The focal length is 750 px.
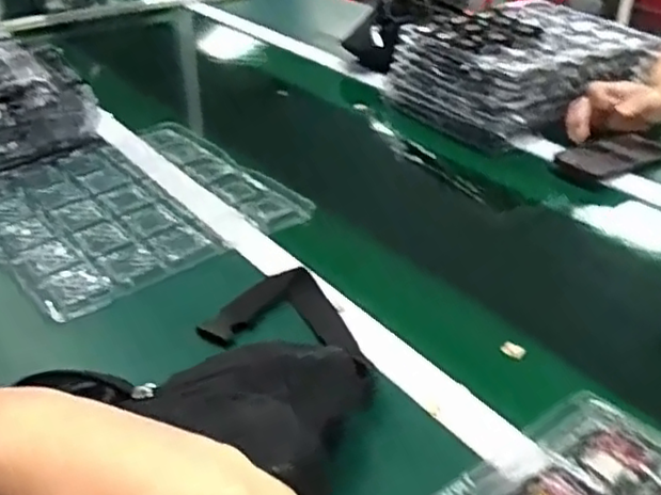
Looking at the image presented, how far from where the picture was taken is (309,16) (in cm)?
182.8

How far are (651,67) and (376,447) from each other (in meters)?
0.77

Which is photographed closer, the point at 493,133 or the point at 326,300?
the point at 326,300

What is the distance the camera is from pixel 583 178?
1009 millimetres

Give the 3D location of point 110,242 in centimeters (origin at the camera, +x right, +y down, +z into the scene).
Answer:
(-23.9, -0.5, 81.4)

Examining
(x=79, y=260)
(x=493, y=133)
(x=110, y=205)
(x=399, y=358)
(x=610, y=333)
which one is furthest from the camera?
(x=610, y=333)

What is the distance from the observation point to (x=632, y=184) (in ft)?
3.05

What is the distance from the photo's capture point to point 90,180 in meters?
0.92

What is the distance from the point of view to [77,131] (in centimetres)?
97.9

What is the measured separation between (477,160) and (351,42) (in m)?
0.38

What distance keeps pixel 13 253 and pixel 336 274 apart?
367 millimetres

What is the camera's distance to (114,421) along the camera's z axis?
31.3 centimetres

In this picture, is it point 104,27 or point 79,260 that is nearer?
point 79,260

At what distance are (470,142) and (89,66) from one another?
2.887 ft

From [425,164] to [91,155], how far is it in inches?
20.27

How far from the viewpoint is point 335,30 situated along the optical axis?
181.3cm

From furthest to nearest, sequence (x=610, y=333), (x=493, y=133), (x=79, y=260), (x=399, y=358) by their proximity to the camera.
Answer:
(x=610, y=333)
(x=493, y=133)
(x=79, y=260)
(x=399, y=358)

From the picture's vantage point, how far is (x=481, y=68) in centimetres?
102.4

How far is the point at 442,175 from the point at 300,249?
321 mm

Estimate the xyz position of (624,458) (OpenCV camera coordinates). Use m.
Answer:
(0.167, 0.120, 0.434)

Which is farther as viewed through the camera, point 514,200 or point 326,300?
point 514,200

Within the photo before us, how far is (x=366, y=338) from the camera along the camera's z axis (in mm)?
692

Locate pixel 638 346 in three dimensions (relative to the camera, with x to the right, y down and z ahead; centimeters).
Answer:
(51.7, 16.6, 128.4)
